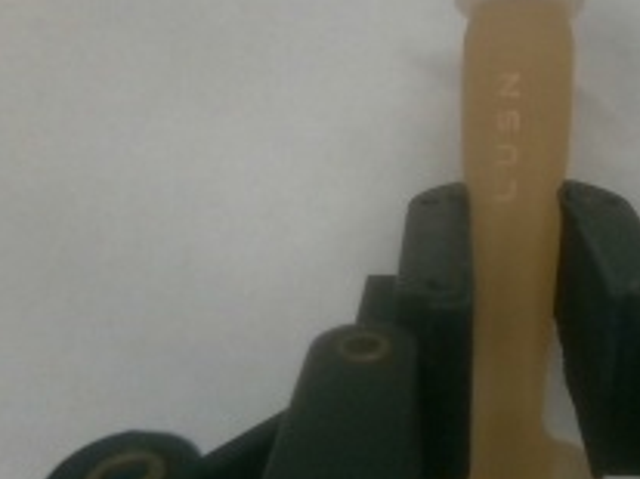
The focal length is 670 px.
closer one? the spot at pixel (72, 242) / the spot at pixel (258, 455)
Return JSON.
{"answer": "spot at pixel (258, 455)"}
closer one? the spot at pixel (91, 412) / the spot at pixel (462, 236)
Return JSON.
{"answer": "spot at pixel (462, 236)"}
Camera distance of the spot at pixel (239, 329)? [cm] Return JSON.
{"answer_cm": 12.9}
